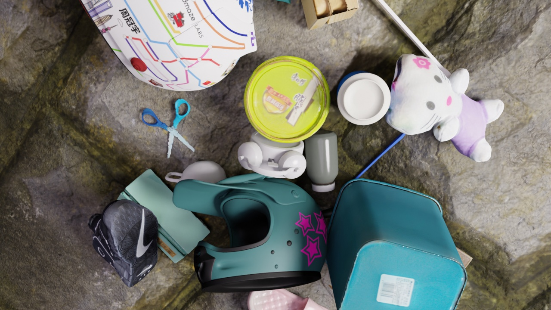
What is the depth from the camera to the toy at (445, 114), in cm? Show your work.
Edges: (391, 84), (499, 116)
Physical size across the line of sight ≈ 18.7 cm
Size in pixels = √((499 - 391)² + (116 - 84)²) = 113 px
Focal length ≈ 390 px
Depth = focal length × physical size / size in pixels = 390 × 18.7 / 113 = 64.5 cm
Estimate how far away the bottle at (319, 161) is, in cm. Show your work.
Edges: (320, 129), (322, 192)
Physical size across the line of sight ≈ 11.6 cm
Size in pixels = √((322 - 320)² + (192 - 129)²) = 63 px
Depth = focal length × physical size / size in pixels = 390 × 11.6 / 63 = 71.8 cm
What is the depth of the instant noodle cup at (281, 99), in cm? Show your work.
Edges: (286, 55), (286, 143)
Physical size across the line of sight ≈ 15.5 cm
Size in pixels = 143 - 55 = 88 px
Depth = focal length × physical size / size in pixels = 390 × 15.5 / 88 = 68.7 cm
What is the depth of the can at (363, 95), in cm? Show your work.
Edges: (363, 71), (363, 125)
Physical size across the line of sight ≈ 9.0 cm
Size in pixels = 125 - 71 = 54 px
Depth = focal length × physical size / size in pixels = 390 × 9.0 / 54 = 65.0 cm
